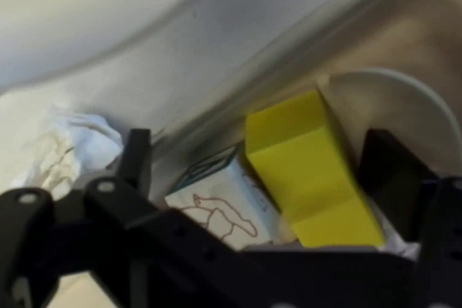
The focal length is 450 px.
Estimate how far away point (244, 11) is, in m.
0.159
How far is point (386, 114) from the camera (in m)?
0.165
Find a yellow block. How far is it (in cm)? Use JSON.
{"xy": [306, 167], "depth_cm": 15.2}
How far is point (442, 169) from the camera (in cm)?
17.1
